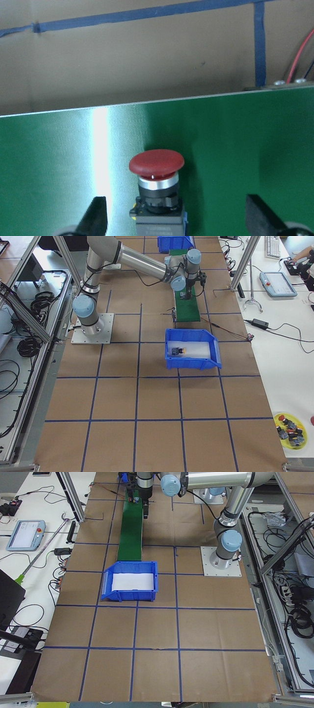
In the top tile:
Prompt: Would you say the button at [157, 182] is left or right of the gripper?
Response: left

